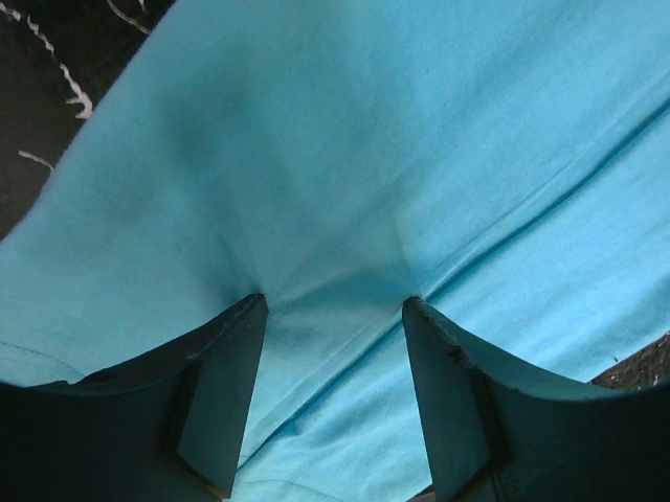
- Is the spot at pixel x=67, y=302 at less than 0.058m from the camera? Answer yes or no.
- No
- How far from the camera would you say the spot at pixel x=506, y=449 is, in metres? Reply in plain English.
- Around 0.064m.
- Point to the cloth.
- x=345, y=158
